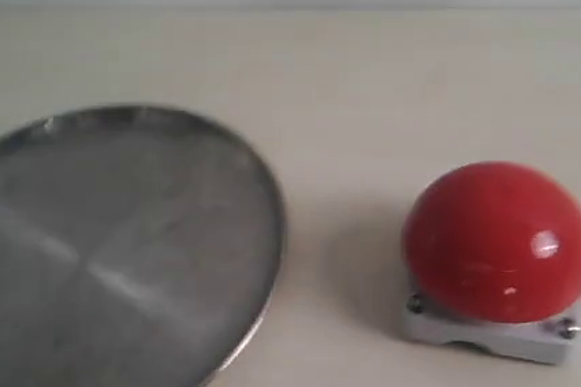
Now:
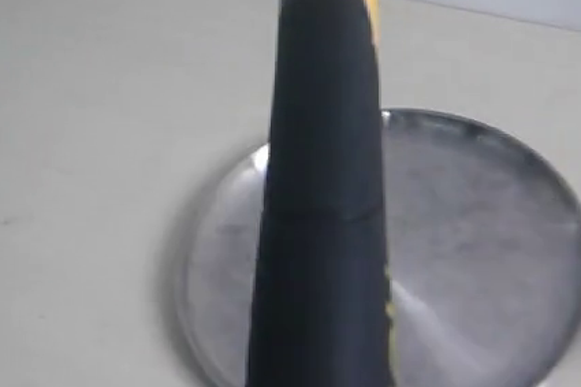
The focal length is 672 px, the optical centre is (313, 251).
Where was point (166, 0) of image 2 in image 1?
out of view
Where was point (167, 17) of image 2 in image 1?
out of view
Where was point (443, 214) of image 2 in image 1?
[150, 197]
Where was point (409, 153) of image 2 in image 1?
[113, 145]
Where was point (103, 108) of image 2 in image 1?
out of view
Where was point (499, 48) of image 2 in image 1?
[201, 27]
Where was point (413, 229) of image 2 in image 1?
[121, 219]
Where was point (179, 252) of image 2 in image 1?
out of view
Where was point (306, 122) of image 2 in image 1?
moved
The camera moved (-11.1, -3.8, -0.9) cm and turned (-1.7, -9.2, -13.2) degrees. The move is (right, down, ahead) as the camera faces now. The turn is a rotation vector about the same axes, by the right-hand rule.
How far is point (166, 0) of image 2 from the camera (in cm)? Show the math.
In image 1: out of view, so can't triangulate
Estimated depth ≈ 66.9 cm
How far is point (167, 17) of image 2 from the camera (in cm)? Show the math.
In image 1: out of view, so can't triangulate
Estimated depth ≈ 65.1 cm
